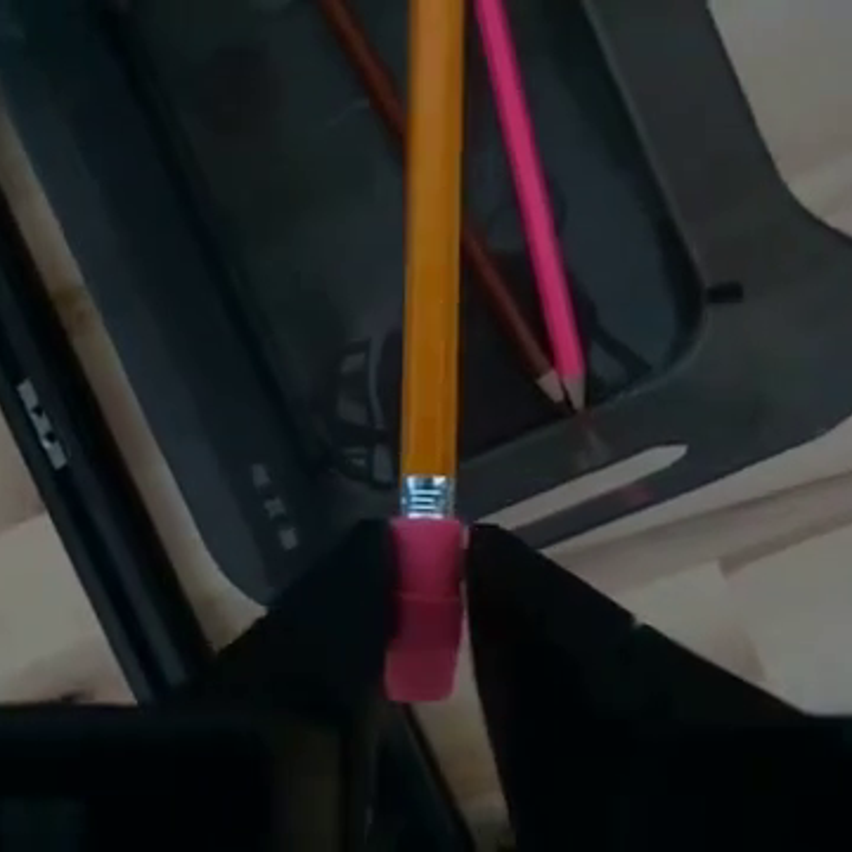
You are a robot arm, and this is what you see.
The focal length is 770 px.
lateral correction for the dark grey bin located at 649,263: right
three-part TCP move to the thin brown pencil located at 375,79: 0.9 centimeters to the left, 7.6 centimeters up, 13.9 centimeters forward
forward gripper travel left to the dark grey bin located at 649,263: 11.7 centimeters
the orange pencil located at 434,237 in-plane gripper correction: 0.1 centimeters to the left, 4.5 centimeters up
wrist-cam end effector alignment to the pink pencil located at 531,199: 3.4 centimeters to the right, 4.4 centimeters up
